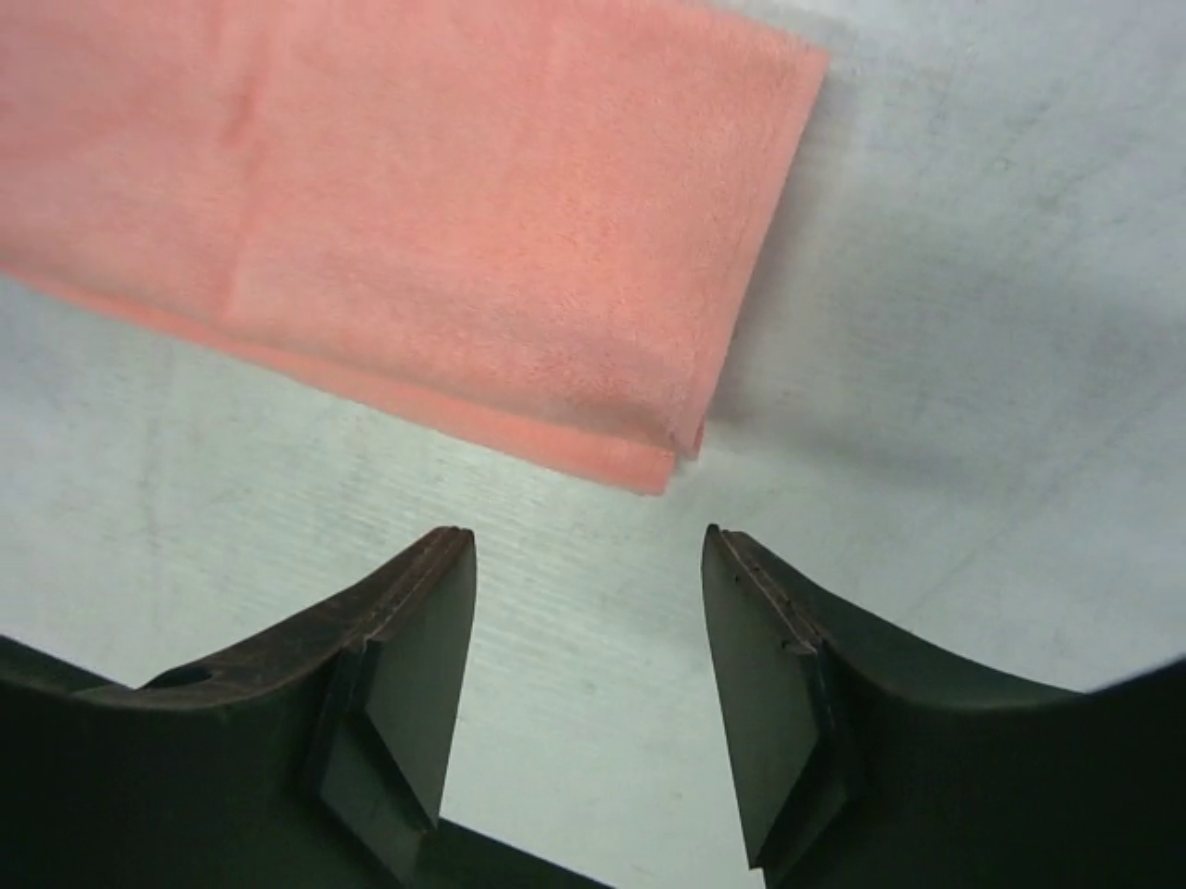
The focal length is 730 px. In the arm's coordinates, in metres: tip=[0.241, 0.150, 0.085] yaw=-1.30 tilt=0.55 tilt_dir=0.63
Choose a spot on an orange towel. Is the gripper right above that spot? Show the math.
Orange towel: pixel (479, 217)
Where the gripper would land: (630, 423)
Error right in the image ≈ -0.047 m
Error up in the image ≈ 0.057 m
Image right, in the arm's axes = (cos(yaw), sin(yaw)) = (cos(-1.30), sin(-1.30)) = (0.267, -0.964)
Image up, in the arm's axes = (-sin(yaw), cos(yaw)) = (0.964, 0.267)
Move = error right · image right + error up · image up = -0.047 · (0.267, -0.964) + 0.057 · (0.964, 0.267) = (0.042, 0.061) m
New position = tip + move = (0.241, 0.150) + (0.042, 0.061) = (0.283, 0.211) m
Length of the move = √(0.042² + 0.061²) = 0.074 m
Lined up (within 0.02 m)? 0.074 ≥ 0.02, so no
